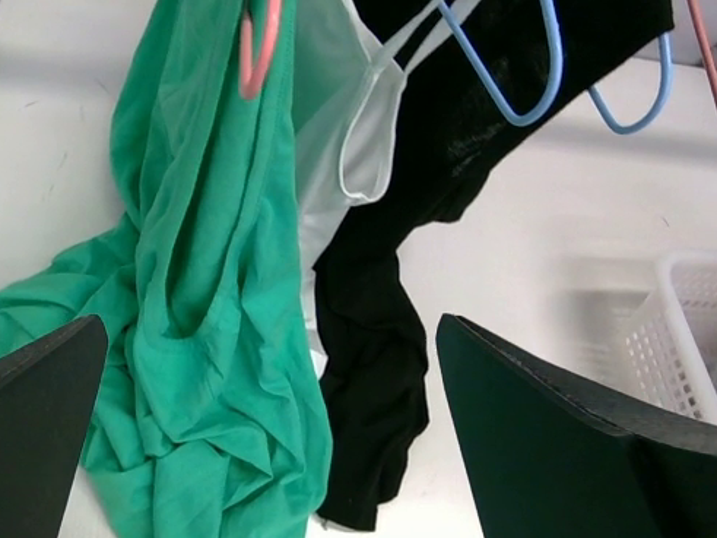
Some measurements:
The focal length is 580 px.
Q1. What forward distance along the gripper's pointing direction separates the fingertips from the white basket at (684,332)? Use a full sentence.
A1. Depth-wise, along the approach, the white basket at (684,332) lies in front of the fingers by 15.7 cm.

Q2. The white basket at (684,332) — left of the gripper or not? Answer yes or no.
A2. no

